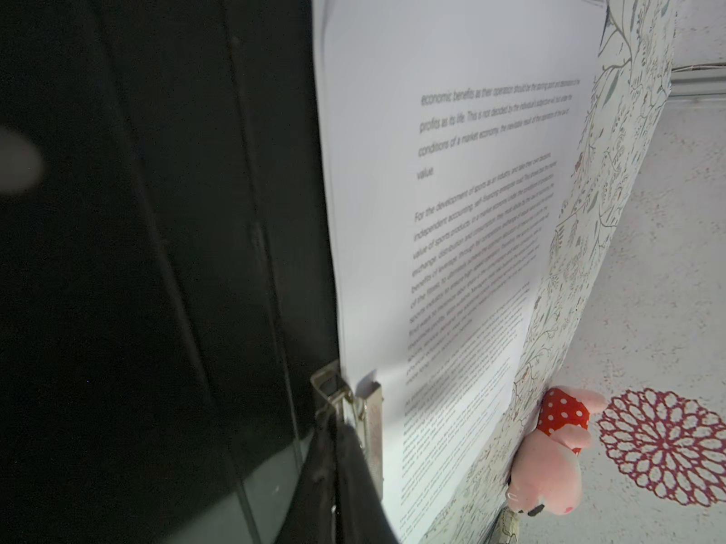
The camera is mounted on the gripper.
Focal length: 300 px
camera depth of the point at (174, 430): 6 centimeters
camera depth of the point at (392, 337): 11 centimeters
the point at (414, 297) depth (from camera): 11 centimeters
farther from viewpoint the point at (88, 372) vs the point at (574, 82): the point at (574, 82)
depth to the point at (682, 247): 54 centimeters
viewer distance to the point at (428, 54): 8 centimeters
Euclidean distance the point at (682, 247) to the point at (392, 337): 66 centimeters
